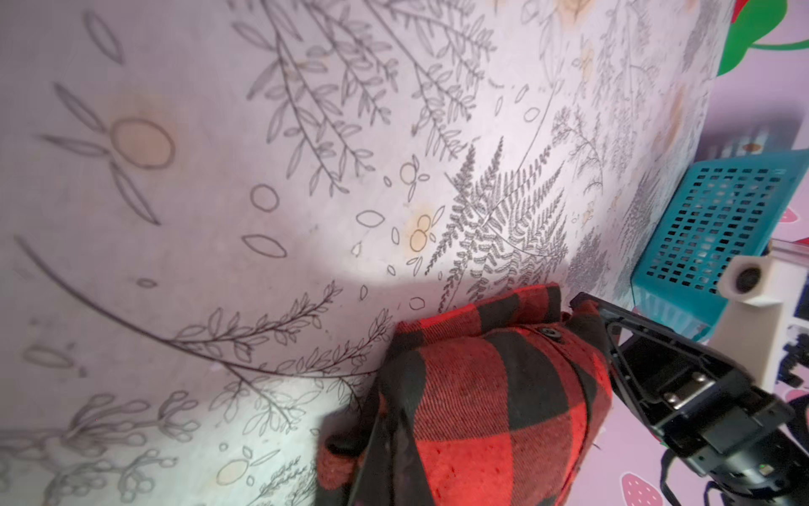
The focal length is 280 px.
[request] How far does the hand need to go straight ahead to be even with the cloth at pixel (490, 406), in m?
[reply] 0.011 meters
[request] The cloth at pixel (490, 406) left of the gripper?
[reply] No
